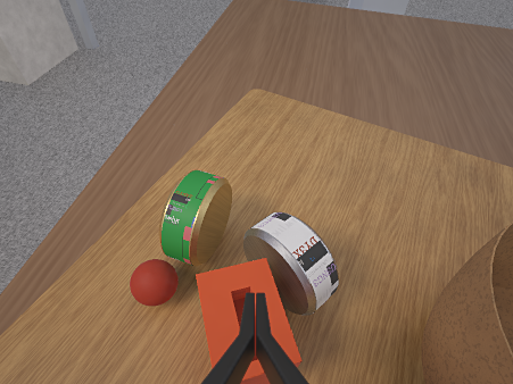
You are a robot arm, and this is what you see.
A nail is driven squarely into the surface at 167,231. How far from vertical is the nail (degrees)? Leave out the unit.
57
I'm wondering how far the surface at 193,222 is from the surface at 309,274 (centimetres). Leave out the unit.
9.7
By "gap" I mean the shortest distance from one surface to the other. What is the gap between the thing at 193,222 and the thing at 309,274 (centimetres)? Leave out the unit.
3.0
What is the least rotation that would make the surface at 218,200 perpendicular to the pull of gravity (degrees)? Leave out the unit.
89
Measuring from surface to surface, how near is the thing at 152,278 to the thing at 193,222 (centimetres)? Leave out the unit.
0.4
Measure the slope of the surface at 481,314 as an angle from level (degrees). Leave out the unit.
90
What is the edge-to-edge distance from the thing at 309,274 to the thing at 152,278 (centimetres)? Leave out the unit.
6.2
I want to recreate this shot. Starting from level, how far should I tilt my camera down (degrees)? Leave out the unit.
48
